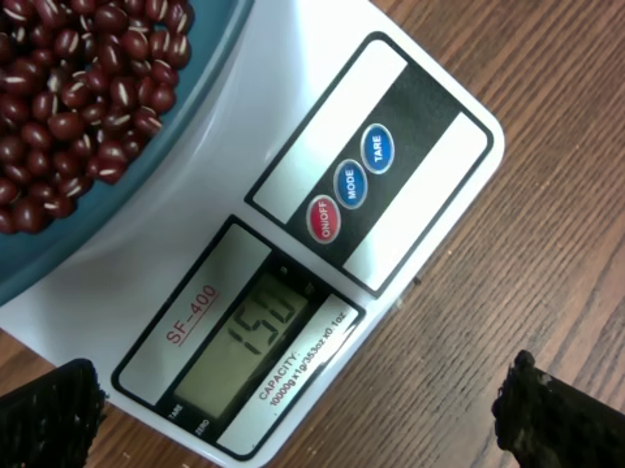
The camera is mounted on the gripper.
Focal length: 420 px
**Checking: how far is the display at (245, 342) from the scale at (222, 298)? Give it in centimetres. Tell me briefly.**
I'd say 1.7 cm.

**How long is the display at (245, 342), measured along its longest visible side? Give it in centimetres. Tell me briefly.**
5.0 cm or so.

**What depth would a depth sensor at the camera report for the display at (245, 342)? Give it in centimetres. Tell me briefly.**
Somewhere near 14.0 cm.

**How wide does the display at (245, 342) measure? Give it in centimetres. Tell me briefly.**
Just about 1.9 cm.

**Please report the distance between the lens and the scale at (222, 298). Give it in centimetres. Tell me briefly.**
The scale at (222, 298) sits about 13.6 cm away.

